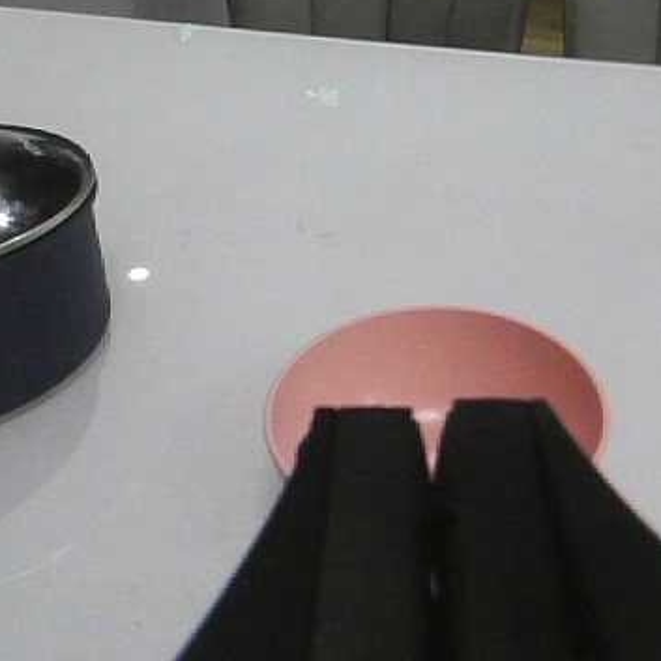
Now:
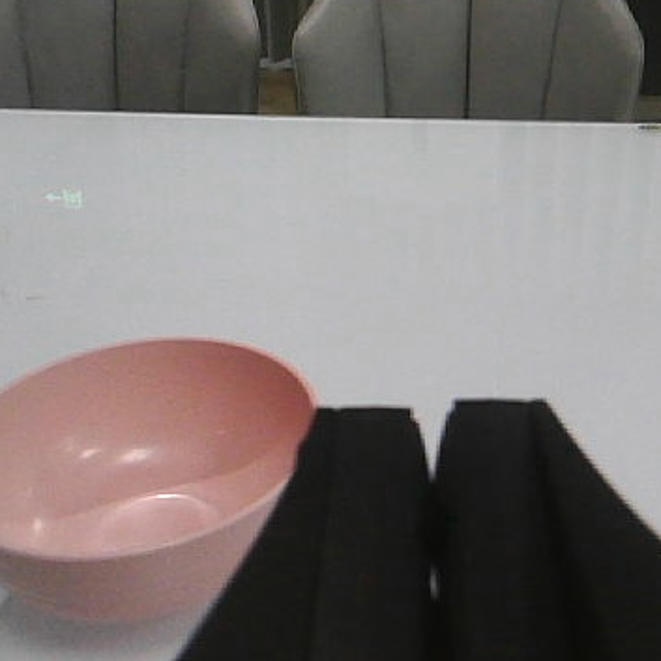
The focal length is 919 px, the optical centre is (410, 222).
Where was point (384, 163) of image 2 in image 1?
out of view
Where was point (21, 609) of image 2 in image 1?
hidden
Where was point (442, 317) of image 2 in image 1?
out of view
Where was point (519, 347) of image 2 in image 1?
out of view
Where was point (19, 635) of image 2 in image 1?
hidden
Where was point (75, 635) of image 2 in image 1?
hidden
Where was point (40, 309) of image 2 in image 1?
[330, 246]
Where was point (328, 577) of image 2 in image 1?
on the gripper
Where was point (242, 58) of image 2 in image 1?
out of view
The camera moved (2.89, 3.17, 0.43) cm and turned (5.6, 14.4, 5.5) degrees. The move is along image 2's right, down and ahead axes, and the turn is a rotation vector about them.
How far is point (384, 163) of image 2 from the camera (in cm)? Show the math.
Match in image 1: out of view, so can't triangulate
Depth by eye ≈ 80.1 cm
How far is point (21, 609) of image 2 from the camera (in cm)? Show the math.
Match in image 1: hidden, so can't triangulate
Depth by eye ≈ 34.1 cm
